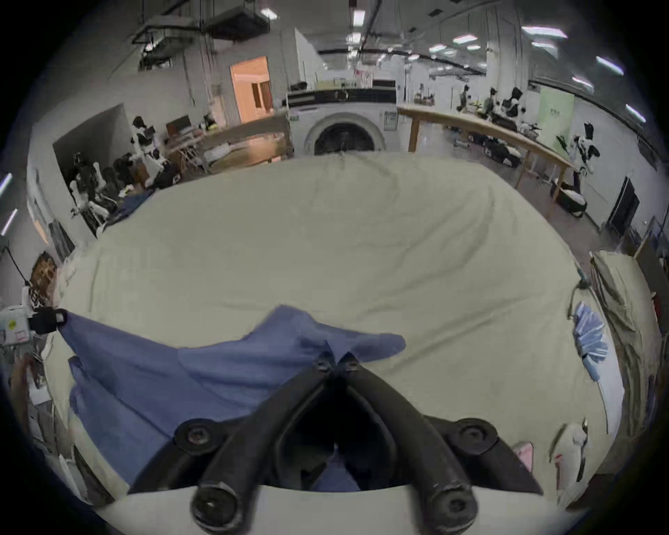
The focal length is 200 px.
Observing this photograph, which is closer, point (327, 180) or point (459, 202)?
point (459, 202)

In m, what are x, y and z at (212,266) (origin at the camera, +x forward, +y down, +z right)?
(0.320, -0.003, -0.224)

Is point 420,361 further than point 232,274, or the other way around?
point 232,274

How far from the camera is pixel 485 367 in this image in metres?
0.176

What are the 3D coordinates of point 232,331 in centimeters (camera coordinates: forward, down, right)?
(23.5, 8.6, -13.7)

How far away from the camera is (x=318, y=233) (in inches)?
13.86

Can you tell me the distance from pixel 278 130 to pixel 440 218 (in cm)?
125.3

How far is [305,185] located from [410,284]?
0.380 m

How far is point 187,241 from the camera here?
1.260ft

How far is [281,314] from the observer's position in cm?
24.4

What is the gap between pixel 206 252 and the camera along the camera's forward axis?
0.350m

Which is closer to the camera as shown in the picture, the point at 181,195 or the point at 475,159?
the point at 181,195

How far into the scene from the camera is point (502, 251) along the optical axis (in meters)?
0.294

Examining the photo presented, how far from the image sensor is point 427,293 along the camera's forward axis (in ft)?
0.830

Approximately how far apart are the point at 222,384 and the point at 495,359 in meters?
0.330

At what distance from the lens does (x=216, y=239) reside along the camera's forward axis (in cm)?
37.3

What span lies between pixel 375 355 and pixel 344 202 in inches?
12.71
